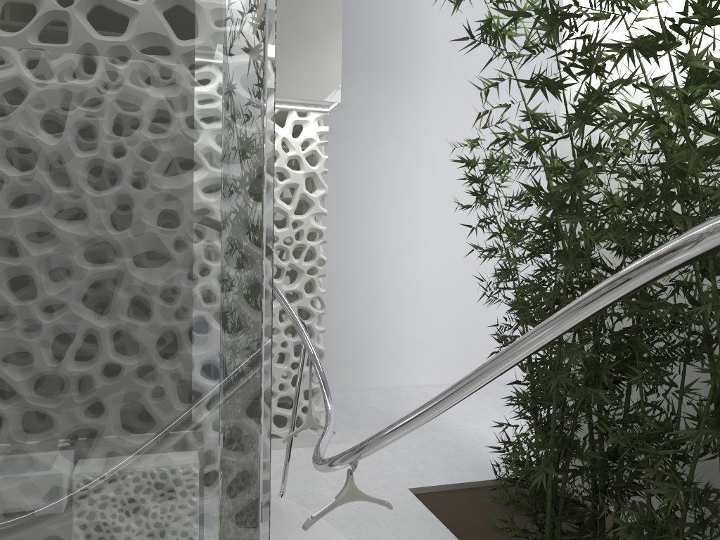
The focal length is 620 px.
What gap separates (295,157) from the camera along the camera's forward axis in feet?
18.8

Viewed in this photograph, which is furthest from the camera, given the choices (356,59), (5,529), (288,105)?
(356,59)

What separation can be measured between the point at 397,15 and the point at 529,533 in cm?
680

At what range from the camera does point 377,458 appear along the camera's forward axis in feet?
18.2

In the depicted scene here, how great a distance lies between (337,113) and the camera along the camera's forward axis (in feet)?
26.6

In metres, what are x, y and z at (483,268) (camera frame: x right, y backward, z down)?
(1.74, -8.81, -0.02)

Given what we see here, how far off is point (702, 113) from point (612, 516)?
241 cm

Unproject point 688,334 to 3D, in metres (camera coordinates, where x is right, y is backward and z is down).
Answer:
(1.68, -3.18, 0.33)

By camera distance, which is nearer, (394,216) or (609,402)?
(609,402)

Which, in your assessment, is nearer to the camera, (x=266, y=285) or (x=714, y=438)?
(x=266, y=285)

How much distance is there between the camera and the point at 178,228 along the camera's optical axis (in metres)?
0.93

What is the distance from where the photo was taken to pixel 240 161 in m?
0.95

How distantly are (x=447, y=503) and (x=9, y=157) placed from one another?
4436mm

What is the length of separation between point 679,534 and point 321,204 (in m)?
4.01

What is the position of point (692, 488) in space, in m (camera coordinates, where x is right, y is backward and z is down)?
(1.53, -2.88, 1.01)

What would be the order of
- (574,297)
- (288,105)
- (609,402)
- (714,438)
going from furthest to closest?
(288,105) → (574,297) → (609,402) → (714,438)

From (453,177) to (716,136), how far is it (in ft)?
19.8

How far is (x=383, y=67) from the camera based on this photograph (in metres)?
8.27

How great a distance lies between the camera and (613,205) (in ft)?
11.1

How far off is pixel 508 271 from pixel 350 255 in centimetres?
416

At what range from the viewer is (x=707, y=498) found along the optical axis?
282 cm

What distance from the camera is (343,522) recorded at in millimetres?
4220

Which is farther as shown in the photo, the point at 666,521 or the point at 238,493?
the point at 666,521
